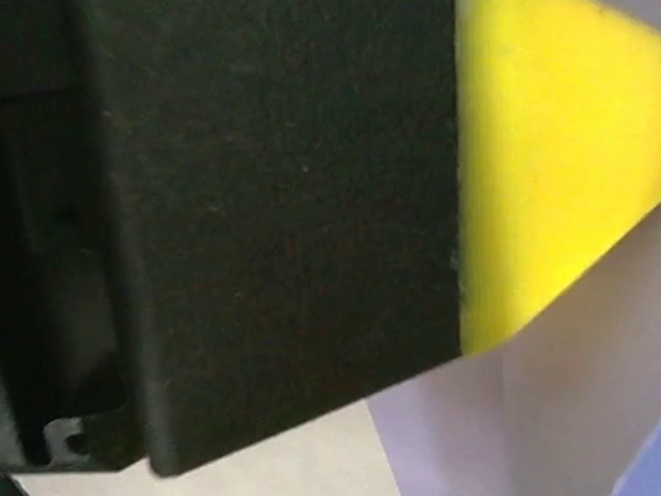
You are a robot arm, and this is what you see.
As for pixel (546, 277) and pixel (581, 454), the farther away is pixel (581, 454).
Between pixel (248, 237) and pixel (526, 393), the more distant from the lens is pixel (526, 393).
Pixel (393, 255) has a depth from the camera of 6.1 cm.
